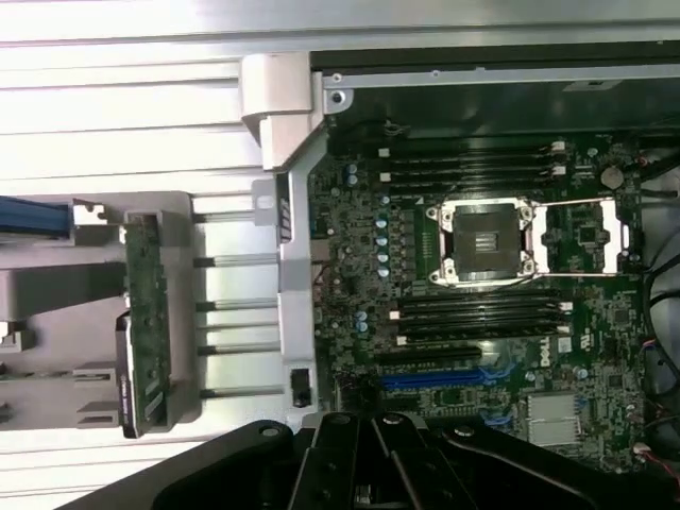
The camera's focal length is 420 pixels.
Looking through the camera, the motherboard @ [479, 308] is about 36.3 cm away.
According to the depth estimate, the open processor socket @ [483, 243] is 36.1 cm from the camera.
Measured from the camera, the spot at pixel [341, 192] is 35.8 cm away.
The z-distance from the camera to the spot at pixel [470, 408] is 36.7 cm.
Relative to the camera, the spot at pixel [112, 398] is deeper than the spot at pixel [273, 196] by 14.5 cm.
